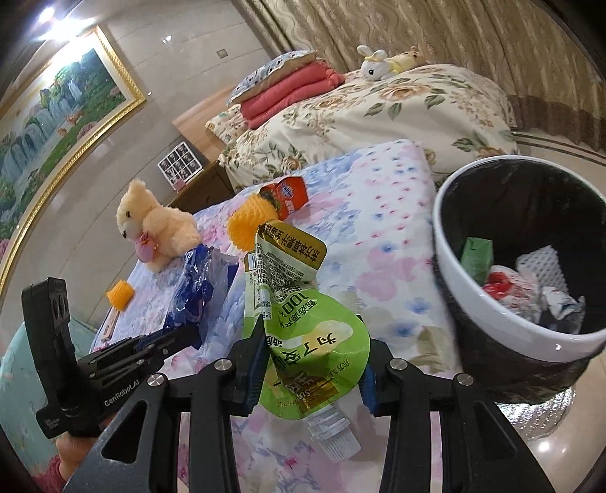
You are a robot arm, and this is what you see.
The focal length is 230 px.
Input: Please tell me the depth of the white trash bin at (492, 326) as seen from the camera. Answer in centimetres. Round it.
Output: About 10cm from the camera.
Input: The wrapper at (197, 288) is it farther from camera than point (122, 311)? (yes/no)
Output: no
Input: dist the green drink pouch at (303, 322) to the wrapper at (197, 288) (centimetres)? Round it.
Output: Somewhere around 12cm.
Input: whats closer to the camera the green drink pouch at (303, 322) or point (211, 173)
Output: The green drink pouch at (303, 322) is nearer the lens.
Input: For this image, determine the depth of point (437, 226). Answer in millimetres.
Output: Somewhere near 146mm.
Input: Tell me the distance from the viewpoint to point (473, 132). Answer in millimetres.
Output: 410mm.
